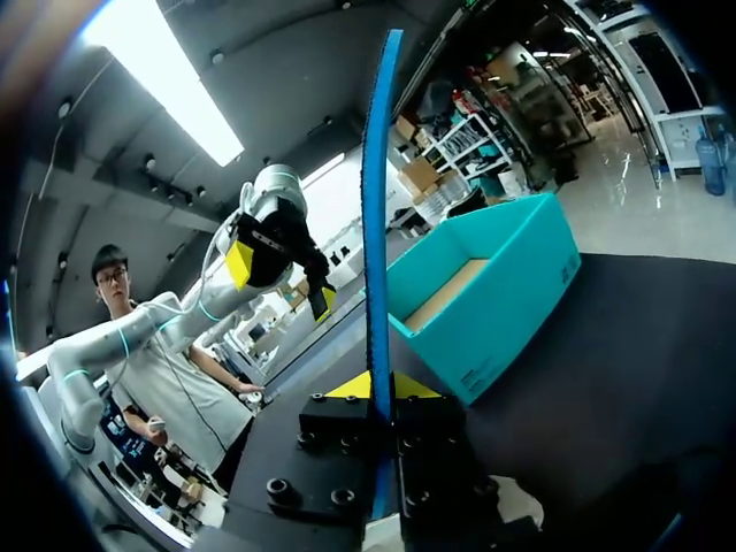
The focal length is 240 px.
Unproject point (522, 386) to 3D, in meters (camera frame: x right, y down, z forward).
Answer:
(0.168, 0.126, 0.239)

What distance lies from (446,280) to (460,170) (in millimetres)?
3633

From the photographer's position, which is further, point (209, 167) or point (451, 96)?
point (209, 167)

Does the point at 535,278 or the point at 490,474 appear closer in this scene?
the point at 490,474

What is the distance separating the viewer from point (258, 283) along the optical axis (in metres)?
0.302

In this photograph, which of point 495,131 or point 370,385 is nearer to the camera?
point 370,385

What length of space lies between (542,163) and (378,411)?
3.316 m

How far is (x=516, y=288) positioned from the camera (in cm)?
26.8

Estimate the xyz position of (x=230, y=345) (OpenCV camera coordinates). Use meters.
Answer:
(-1.326, 0.537, 1.738)

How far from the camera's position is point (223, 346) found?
1682 mm

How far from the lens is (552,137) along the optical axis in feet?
10.569

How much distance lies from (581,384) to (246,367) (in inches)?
87.01

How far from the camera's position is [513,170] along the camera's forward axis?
8.248 feet

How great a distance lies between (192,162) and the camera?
7.369ft

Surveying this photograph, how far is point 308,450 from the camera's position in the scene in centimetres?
6.2

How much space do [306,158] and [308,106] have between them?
3.946 feet

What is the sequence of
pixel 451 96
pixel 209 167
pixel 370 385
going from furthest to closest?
pixel 209 167
pixel 451 96
pixel 370 385

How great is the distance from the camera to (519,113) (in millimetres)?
2213

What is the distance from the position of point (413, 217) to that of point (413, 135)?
2047 millimetres

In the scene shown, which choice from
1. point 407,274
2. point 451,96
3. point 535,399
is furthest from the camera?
point 451,96

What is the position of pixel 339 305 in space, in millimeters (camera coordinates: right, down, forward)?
(-265, 131, 1429)

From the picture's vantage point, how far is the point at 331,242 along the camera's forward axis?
3947 millimetres

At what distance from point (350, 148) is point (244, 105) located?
260.1 centimetres
